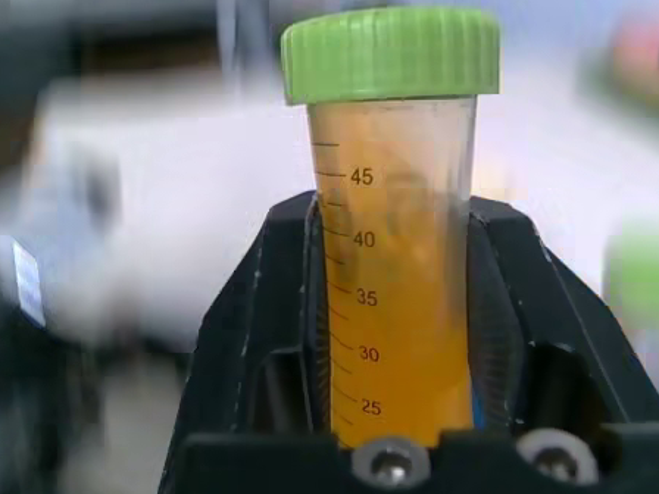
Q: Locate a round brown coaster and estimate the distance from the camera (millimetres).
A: There isn't a round brown coaster in this view.
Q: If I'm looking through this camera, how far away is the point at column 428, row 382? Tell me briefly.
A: About 100 millimetres from the camera.
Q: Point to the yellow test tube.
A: column 392, row 300
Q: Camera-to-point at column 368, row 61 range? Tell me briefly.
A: 75 millimetres from the camera.
